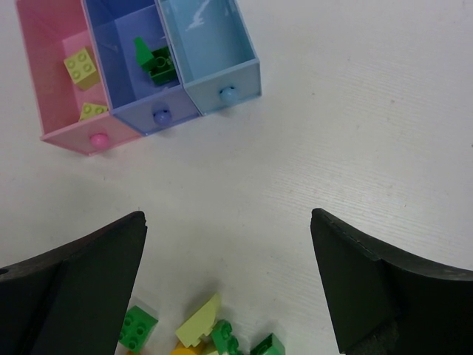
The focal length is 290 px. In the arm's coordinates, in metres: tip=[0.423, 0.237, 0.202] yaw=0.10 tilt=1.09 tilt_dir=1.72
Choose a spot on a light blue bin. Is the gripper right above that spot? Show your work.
Light blue bin: at (214, 52)
Going straight down, the gripper lands at: (251, 231)
Error right in the picture ≈ -0.037 m
Error up in the picture ≈ 0.210 m
Picture right, in the arm's axes = (cos(yaw), sin(yaw)) = (cos(0.10), sin(0.10)) = (0.995, 0.100)
Picture up, in the arm's axes = (-sin(yaw), cos(yaw)) = (-0.100, 0.995)
Move = error right · picture right + error up · picture up = -0.037 · (0.995, 0.100) + 0.210 · (-0.100, 0.995) = (-0.058, 0.205) m
New position = tip + move = (0.423, 0.237) + (-0.058, 0.205) = (0.365, 0.442) m
Distance to move = √((-0.058)² + 0.205²) = 0.213 m
Lined up (within 0.02 m)? 0.213 ≥ 0.02, so no
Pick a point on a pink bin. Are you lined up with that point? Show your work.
Pink bin: at (48, 44)
Going straight down, the gripper lands at: (251, 231)
Error right in the picture ≈ -0.229 m
Error up in the picture ≈ 0.217 m
Picture right, in the arm's axes = (cos(yaw), sin(yaw)) = (cos(0.10), sin(0.10)) = (0.995, 0.100)
Picture up, in the arm's axes = (-sin(yaw), cos(yaw)) = (-0.100, 0.995)
Move = error right · picture right + error up · picture up = -0.229 · (0.995, 0.100) + 0.217 · (-0.100, 0.995) = (-0.250, 0.193) m
New position = tip + move = (0.423, 0.237) + (-0.250, 0.193) = (0.173, 0.430) m
Distance to move = √((-0.250)² + 0.193²) = 0.316 m
Lined up (within 0.02 m)? 0.316 ≥ 0.02, so no
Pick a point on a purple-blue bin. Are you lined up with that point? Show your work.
Purple-blue bin: at (111, 29)
Going straight down, the gripper lands at: (251, 231)
Error right in the picture ≈ -0.159 m
Error up in the picture ≈ 0.238 m
Picture right, in the arm's axes = (cos(yaw), sin(yaw)) = (cos(0.10), sin(0.10)) = (0.995, 0.100)
Picture up, in the arm's axes = (-sin(yaw), cos(yaw)) = (-0.100, 0.995)
Move = error right · picture right + error up · picture up = -0.159 · (0.995, 0.100) + 0.238 · (-0.100, 0.995) = (-0.182, 0.221) m
New position = tip + move = (0.423, 0.237) + (-0.182, 0.221) = (0.241, 0.458) m
Distance to move = √((-0.182)² + 0.221²) = 0.286 m
Lined up (within 0.02 m)? 0.286 ≥ 0.02, so no
